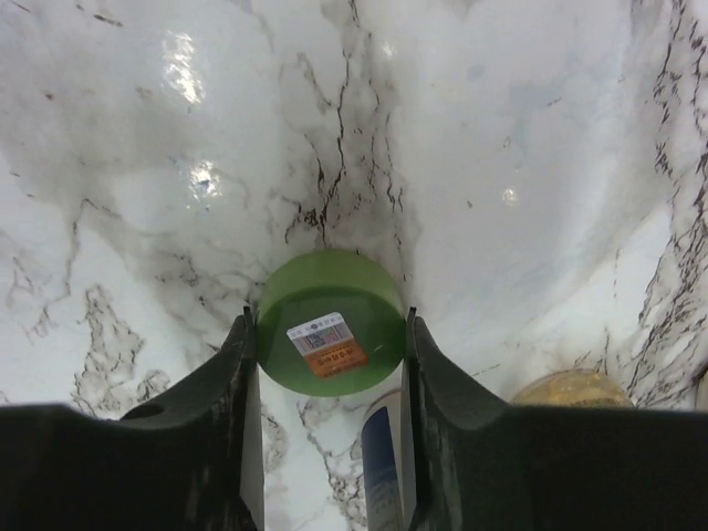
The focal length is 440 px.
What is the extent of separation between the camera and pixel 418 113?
0.390 ft

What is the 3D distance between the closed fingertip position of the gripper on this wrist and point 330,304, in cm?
2.2

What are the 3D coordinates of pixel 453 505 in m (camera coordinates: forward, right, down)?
(0.078, 0.017, 0.043)

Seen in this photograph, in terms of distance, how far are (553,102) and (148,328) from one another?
149mm

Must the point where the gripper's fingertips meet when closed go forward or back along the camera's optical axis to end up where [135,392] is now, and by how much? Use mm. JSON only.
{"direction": "forward", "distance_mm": 22}

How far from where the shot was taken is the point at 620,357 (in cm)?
17.6

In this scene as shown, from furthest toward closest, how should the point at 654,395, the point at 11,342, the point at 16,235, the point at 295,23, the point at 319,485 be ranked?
the point at 319,485 → the point at 654,395 → the point at 11,342 → the point at 16,235 → the point at 295,23

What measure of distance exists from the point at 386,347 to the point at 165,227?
0.259ft

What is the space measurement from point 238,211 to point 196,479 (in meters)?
0.078

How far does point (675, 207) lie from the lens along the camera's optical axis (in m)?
0.139

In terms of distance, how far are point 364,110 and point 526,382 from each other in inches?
5.13

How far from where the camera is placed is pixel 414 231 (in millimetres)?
139

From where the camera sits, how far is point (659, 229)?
0.471 feet

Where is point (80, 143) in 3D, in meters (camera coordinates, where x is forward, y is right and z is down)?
(0.118, -0.076, -0.034)

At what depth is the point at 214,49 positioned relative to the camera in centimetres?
10.7

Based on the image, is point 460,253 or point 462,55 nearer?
point 462,55

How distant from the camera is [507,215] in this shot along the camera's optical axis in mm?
138

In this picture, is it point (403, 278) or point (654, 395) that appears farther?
point (654, 395)

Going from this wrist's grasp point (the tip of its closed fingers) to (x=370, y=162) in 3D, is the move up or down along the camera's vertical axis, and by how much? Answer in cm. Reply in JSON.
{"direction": "up", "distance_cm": 5.0}

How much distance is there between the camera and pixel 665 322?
0.548ft

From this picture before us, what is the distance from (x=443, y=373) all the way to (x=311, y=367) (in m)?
0.062

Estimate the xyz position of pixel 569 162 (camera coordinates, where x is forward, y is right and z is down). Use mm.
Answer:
(129, 63, -32)

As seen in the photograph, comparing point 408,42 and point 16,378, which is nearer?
point 408,42

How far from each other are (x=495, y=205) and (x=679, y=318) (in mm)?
96

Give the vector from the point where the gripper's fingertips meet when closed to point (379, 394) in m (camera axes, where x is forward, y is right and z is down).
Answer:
(0.030, 0.016, 0.033)

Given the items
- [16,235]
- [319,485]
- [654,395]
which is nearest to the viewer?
[16,235]

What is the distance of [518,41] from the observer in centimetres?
11.0
